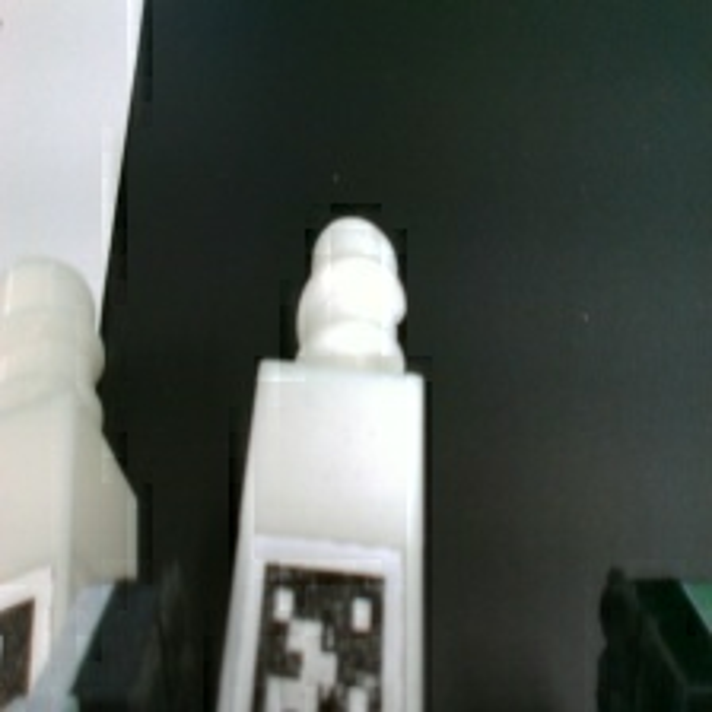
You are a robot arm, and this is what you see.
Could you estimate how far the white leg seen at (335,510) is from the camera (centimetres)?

9

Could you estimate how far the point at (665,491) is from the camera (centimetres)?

12

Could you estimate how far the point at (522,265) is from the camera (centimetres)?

14

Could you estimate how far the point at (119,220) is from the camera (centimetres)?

15

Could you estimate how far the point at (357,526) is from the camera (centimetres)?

9

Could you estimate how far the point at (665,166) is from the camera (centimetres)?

15

